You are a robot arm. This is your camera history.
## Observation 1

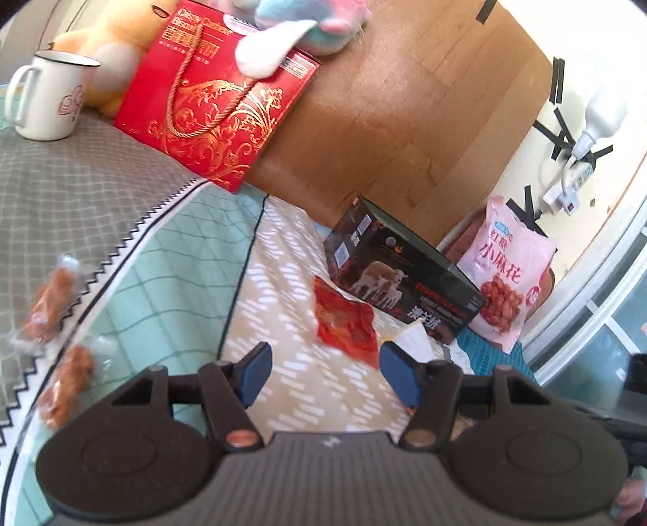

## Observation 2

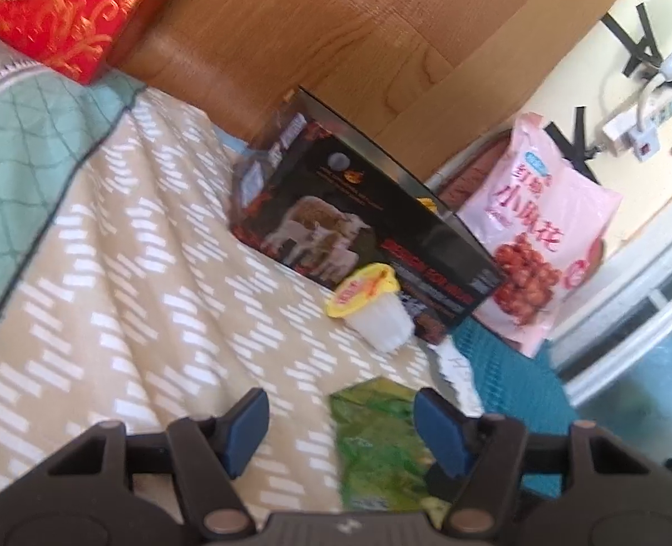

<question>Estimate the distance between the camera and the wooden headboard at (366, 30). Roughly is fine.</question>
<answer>Maybe 353 mm.</answer>
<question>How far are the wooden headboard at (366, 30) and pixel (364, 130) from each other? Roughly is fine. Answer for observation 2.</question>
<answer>116 mm</answer>
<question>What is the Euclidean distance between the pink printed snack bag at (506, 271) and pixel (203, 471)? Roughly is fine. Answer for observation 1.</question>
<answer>551 mm</answer>
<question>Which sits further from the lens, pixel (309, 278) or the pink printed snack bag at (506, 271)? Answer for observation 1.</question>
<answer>The pink printed snack bag at (506, 271) is further.</answer>
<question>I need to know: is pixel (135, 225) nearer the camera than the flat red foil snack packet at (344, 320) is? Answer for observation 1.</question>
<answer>Yes</answer>
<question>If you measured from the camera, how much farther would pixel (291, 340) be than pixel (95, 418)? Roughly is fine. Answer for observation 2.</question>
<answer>Pixel (291, 340) is farther by 101 mm.</answer>
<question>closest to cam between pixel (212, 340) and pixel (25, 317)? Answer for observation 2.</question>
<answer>The nearer one is pixel (25, 317).</answer>
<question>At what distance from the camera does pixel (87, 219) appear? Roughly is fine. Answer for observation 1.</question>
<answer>Close to 157 mm.</answer>
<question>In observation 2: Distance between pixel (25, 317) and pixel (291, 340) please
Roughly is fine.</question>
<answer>Around 130 mm, point to point.</answer>
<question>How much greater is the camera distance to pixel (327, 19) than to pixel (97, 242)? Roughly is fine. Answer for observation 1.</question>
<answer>Just about 80 mm.</answer>
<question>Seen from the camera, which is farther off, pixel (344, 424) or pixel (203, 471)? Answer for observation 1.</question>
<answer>My answer is pixel (344, 424).</answer>
